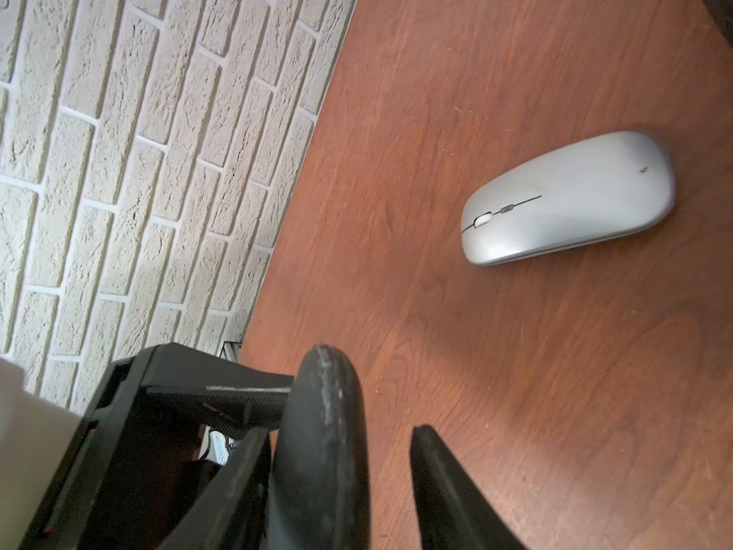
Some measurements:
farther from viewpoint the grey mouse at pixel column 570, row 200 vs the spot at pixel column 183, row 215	The spot at pixel column 183, row 215
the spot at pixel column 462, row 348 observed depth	25.4 centimetres
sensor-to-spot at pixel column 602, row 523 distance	17.8 centimetres
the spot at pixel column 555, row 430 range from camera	20.2 centimetres
